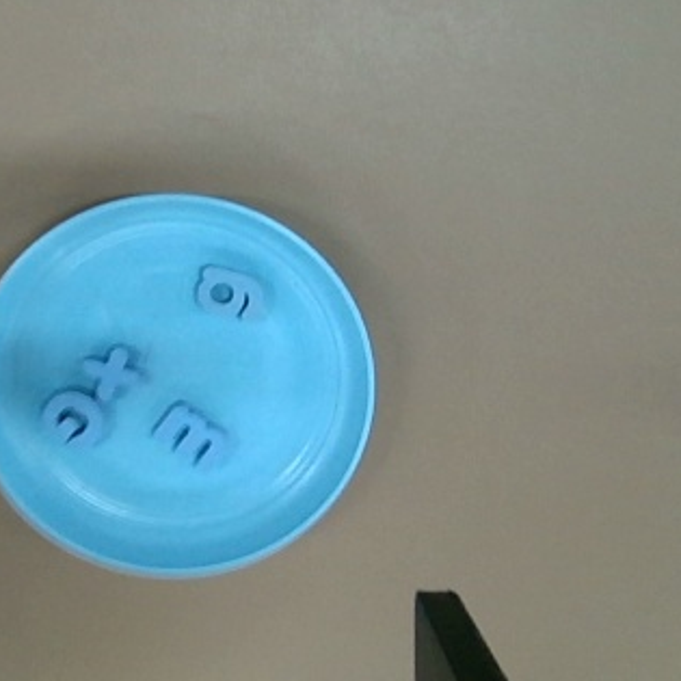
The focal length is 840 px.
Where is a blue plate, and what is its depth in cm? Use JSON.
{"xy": [171, 375], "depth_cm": 42.6}
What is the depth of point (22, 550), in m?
0.453
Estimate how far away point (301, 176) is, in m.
0.405
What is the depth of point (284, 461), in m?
0.433
